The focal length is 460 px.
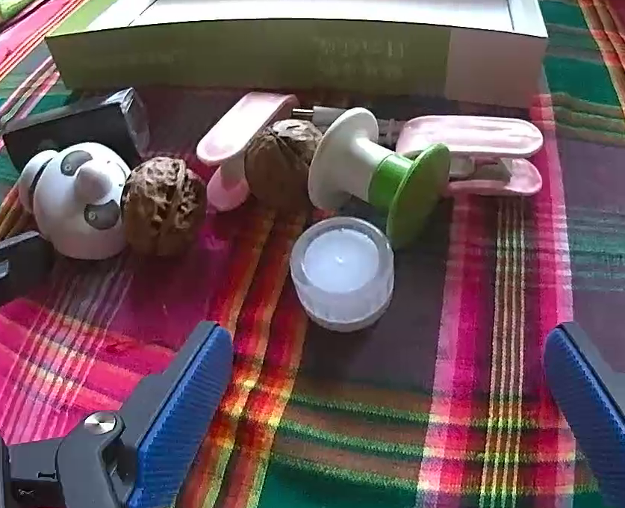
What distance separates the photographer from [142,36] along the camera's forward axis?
18.2 centimetres

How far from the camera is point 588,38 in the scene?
198 millimetres

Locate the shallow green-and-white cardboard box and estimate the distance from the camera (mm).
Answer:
(306,55), 172 mm

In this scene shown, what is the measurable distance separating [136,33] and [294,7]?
0.101 metres

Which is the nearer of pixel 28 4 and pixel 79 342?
pixel 79 342

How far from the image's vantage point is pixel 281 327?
0.130 meters

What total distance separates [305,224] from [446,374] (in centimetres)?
6.6

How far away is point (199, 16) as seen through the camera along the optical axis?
24.9cm

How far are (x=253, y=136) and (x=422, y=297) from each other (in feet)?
0.238

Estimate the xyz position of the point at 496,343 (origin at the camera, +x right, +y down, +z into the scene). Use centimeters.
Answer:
(4.9, 2.5, 11.8)

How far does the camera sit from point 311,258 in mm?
123

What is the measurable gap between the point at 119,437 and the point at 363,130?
103 mm

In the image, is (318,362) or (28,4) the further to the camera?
(28,4)

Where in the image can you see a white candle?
(340, 272)

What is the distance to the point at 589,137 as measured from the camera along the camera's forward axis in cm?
15.6

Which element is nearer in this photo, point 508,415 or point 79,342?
point 508,415

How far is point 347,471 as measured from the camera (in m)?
0.104

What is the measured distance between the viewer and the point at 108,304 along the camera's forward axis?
0.142 meters

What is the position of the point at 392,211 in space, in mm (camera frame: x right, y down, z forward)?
(21, -11, 120)
